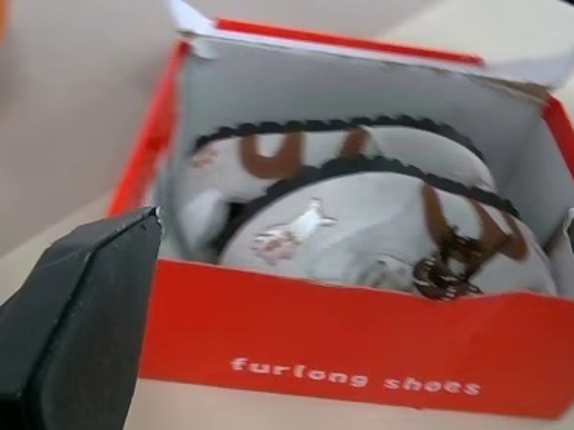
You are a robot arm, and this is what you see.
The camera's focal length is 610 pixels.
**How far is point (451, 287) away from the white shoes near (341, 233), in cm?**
About 4.9 centimeters.

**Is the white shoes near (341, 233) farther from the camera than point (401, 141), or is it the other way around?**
Point (401, 141) is deeper.

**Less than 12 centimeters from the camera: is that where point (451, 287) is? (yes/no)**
no

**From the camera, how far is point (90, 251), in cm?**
7.8 centimeters.

